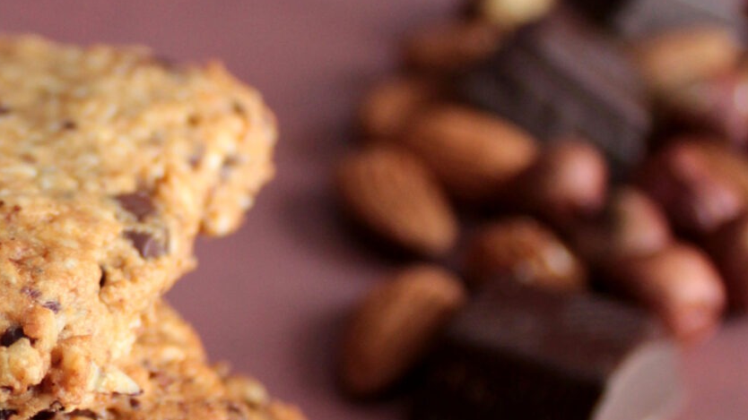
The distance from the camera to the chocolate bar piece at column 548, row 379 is 45.4 centimeters.
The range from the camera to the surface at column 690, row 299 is 48.9 centimeters.
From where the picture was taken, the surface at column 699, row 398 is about 47.9 centimeters away.
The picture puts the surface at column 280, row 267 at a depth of 51.7 centimeters.
